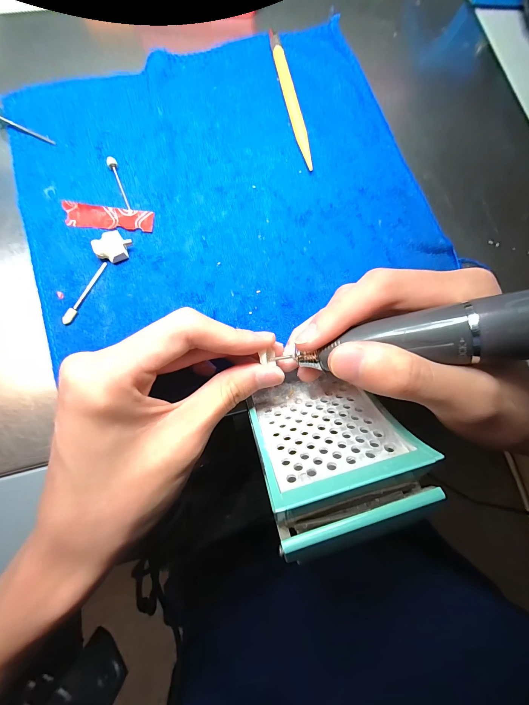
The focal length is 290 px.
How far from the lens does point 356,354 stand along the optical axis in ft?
0.399

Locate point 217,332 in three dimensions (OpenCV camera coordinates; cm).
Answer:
(-2.2, -0.9, 13.4)

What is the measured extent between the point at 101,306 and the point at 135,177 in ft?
0.329

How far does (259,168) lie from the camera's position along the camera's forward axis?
21.8 centimetres

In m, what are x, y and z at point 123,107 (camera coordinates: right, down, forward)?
(-0.108, -0.189, 0.221)

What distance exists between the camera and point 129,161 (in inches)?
8.38

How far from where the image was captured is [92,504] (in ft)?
0.387

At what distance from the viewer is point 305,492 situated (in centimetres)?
11.8

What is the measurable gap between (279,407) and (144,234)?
0.498ft

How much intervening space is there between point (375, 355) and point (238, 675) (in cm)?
33.3

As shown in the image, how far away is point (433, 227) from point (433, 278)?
11.6 centimetres

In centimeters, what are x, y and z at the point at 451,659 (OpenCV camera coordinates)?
(13.4, 21.9, 20.5)

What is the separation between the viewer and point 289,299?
7.99 inches

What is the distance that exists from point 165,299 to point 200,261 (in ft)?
0.120

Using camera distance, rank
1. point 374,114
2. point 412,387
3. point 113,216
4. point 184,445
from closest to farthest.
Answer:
point 412,387
point 184,445
point 113,216
point 374,114

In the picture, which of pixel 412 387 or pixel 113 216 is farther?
pixel 113 216

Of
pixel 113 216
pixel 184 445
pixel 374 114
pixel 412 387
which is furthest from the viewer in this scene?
pixel 374 114

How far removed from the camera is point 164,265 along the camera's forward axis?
20.0 centimetres

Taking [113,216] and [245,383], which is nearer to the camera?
[245,383]

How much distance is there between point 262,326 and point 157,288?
76 mm

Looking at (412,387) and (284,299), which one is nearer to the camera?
(412,387)

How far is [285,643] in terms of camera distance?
0.277m

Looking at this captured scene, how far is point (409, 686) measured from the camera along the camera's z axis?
0.208 metres
